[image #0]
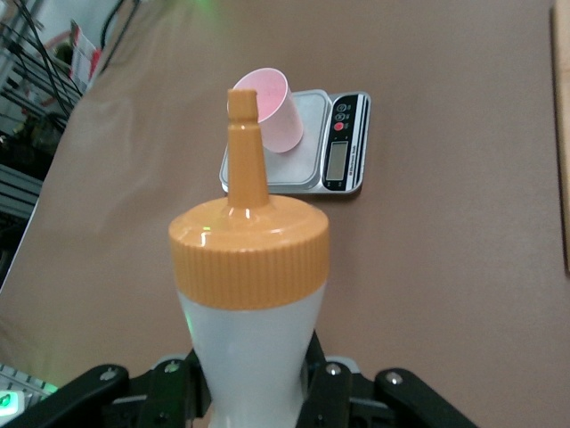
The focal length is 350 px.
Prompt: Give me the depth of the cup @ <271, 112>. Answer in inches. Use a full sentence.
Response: The cup @ <271, 112> sits 15.9 inches from the camera.

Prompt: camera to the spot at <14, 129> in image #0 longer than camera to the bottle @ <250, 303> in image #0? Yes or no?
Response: yes

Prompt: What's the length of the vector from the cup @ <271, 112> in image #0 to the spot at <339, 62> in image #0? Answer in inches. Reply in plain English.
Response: Straight-line distance, the cup @ <271, 112> in image #0 to the spot at <339, 62> in image #0: 7.2 inches.

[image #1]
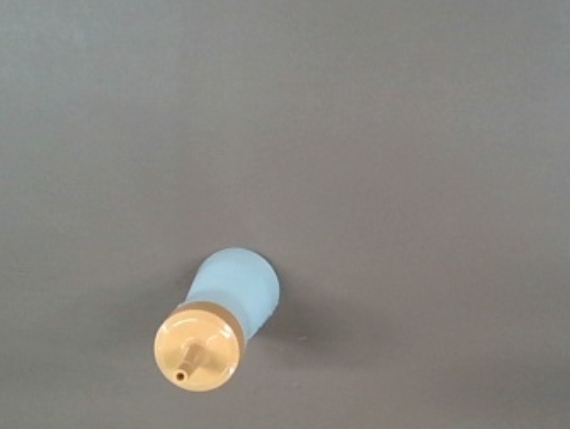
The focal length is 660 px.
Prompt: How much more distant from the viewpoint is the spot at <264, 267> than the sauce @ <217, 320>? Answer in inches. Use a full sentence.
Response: Subtracting the depth of the sauce @ <217, 320> from that of the spot at <264, 267> gives 5.6 inches.

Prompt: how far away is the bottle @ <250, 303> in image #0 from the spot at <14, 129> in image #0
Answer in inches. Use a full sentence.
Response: The real-world distance between the spot at <14, 129> in image #0 and the bottle @ <250, 303> in image #0 is approximately 66.4 inches.

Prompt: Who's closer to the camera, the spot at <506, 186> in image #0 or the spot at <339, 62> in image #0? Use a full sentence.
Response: Between the spot at <506, 186> in image #0 and the spot at <339, 62> in image #0, the one closer to the camera is the spot at <506, 186> in image #0.

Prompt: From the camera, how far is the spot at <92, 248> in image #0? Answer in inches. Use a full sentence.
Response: The depth at the spot at <92, 248> in image #0 is 23.5 inches.

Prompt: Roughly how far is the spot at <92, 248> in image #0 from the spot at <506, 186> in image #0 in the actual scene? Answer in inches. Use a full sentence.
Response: The 3D distance between the spot at <92, 248> in image #0 and the spot at <506, 186> in image #0 comes to 24.7 inches.

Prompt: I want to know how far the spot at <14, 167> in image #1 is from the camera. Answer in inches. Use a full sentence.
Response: The distance between the lens and the spot at <14, 167> in image #1 is 22.2 inches.

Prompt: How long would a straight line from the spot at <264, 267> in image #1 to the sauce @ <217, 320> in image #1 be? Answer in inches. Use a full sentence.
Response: The straight-line distance between the spot at <264, 267> in image #1 and the sauce @ <217, 320> in image #1 is 5.7 inches.

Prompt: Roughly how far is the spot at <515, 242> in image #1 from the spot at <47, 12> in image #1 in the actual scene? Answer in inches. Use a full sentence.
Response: A string stretched from the spot at <515, 242> in image #1 to the spot at <47, 12> in image #1 would measure 16.4 inches.

